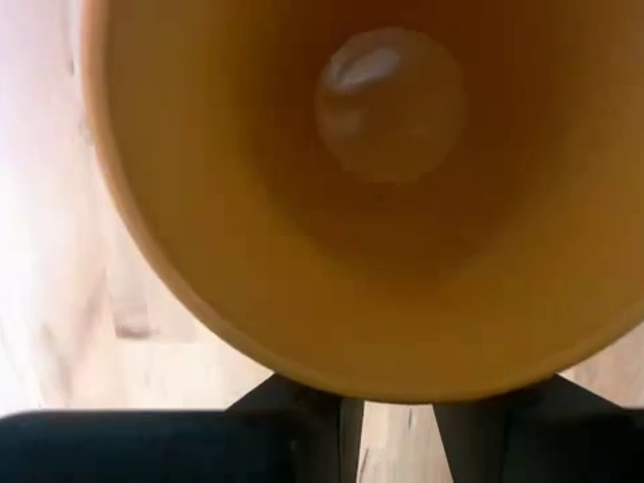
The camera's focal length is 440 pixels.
Question: Has the surface at (x=366, y=169) got more than 11 inches of space between it and the camera? Answer yes or no.
Answer: no

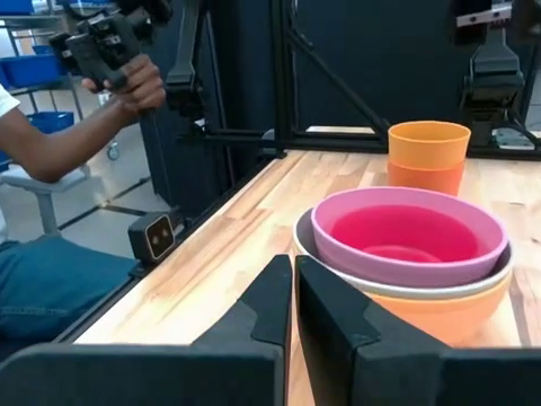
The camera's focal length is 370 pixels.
Question: Has the surface at (x=99, y=185) got more than 200 inches of space between it and the camera? Answer yes or no.
Answer: no

